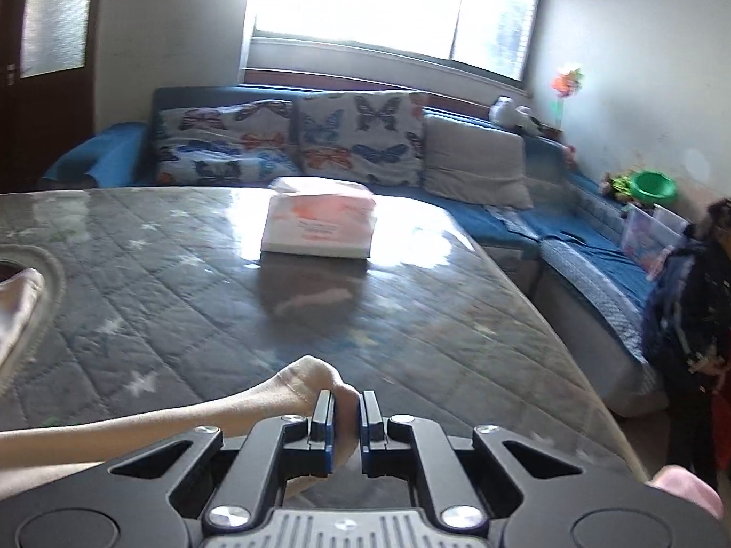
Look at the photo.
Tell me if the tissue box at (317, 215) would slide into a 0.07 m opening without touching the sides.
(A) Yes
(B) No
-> (B)
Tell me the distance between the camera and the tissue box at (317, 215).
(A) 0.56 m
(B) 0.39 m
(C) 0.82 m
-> (B)
